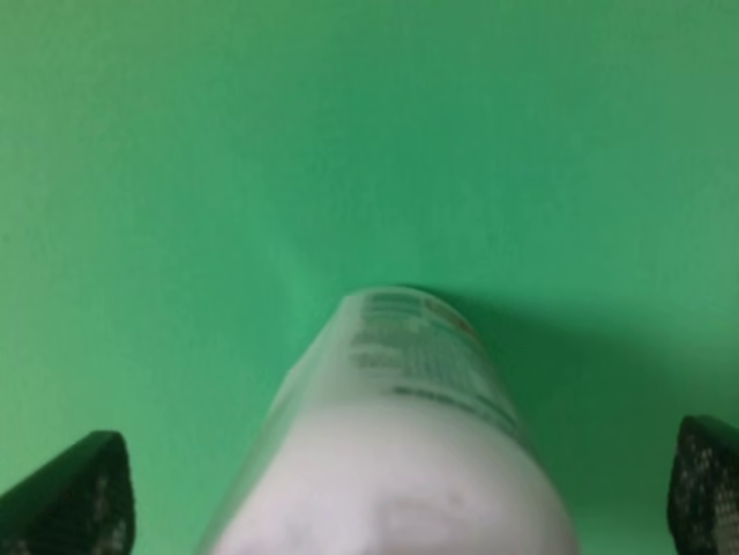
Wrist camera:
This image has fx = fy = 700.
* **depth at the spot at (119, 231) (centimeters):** 21.5
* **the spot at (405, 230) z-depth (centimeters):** 21.2
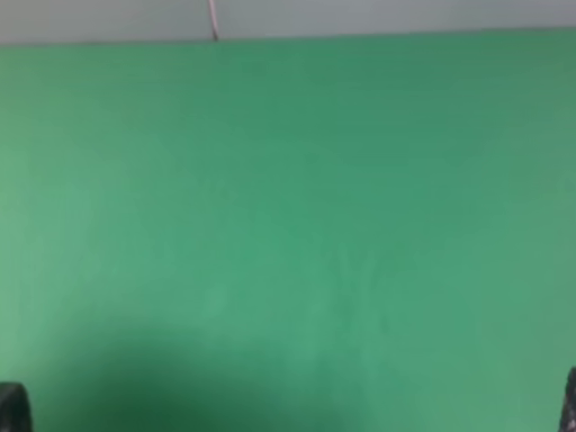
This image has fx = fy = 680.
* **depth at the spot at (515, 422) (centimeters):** 40.2
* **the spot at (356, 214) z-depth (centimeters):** 51.6
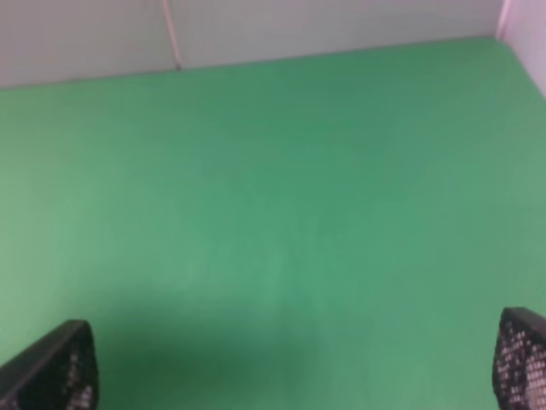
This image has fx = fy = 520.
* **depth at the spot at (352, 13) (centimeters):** 61.7
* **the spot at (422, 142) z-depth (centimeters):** 53.0
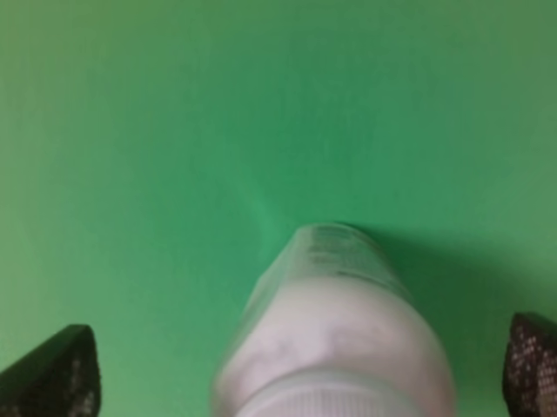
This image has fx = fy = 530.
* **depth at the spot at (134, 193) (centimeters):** 24.7
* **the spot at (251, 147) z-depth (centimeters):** 24.1
